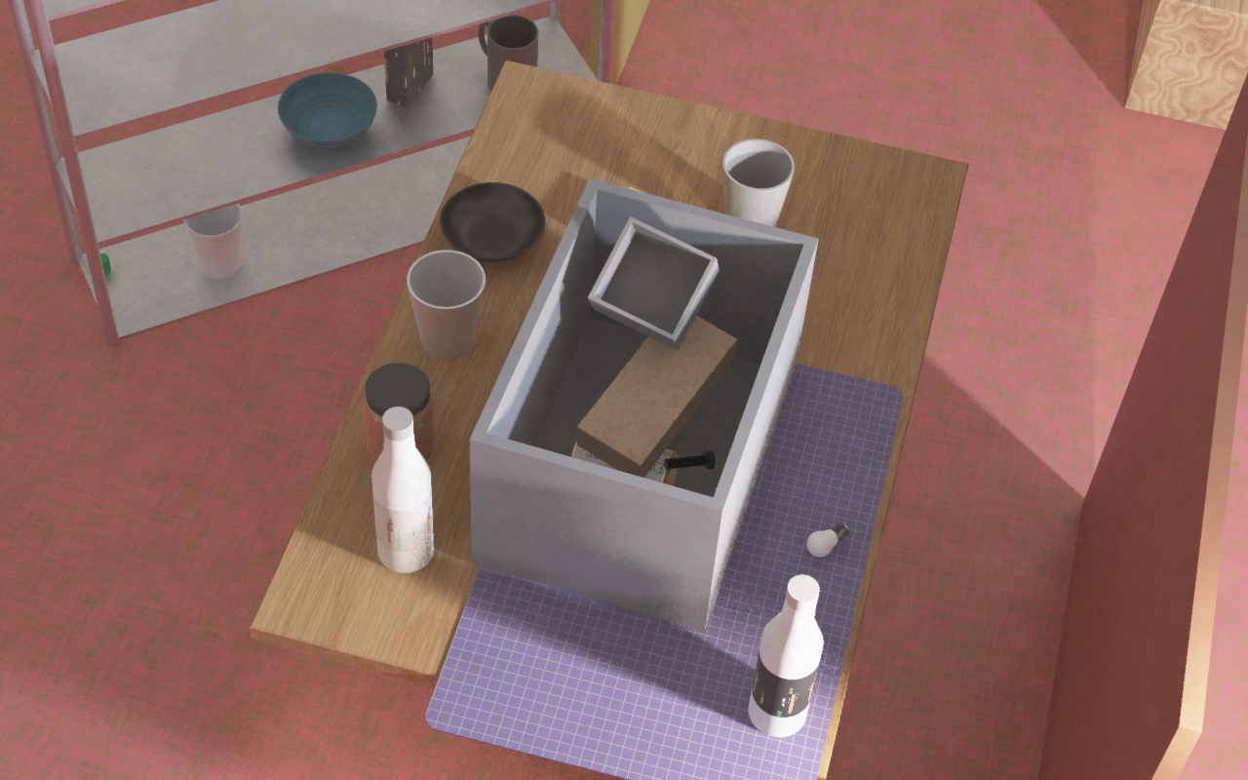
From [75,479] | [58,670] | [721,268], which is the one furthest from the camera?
[75,479]

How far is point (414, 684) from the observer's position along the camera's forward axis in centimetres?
287.4

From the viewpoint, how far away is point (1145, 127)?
3632 millimetres

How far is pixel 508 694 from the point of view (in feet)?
6.988

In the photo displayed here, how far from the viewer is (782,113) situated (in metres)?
3.610

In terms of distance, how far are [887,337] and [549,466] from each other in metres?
0.576

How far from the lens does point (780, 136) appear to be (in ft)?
8.712

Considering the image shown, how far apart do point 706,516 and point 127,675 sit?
116.0 centimetres

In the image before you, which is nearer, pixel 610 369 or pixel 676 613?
pixel 676 613

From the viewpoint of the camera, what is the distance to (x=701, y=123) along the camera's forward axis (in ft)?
8.736

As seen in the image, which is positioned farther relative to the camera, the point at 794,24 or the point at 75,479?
the point at 794,24

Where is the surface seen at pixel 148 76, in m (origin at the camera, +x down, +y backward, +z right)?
(-0.446, -2.960, -0.676)

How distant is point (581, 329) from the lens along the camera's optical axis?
7.912ft

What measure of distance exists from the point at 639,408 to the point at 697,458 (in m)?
0.084

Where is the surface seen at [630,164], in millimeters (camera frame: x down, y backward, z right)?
(-283, -2611, 8)

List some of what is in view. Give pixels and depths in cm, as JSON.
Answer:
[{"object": "box", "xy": [655, 398], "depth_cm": 221.8}, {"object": "bolt", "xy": [691, 461], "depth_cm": 222.1}]

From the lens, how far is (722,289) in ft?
7.659

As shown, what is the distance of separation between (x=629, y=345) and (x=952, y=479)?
0.887 m
